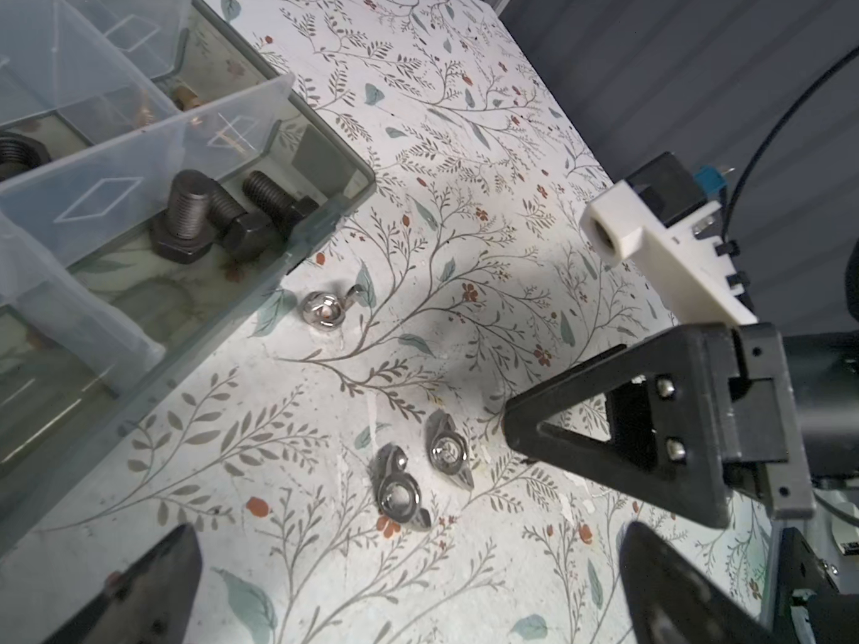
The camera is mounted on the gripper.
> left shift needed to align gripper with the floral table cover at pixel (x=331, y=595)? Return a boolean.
true
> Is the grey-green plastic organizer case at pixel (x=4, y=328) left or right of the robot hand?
left
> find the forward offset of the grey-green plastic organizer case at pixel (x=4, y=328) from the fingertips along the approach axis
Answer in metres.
around 0.070 metres
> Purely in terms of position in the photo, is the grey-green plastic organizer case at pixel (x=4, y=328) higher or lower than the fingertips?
higher
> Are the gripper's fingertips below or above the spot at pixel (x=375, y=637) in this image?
above
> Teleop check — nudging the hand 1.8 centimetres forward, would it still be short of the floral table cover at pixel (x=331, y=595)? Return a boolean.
true
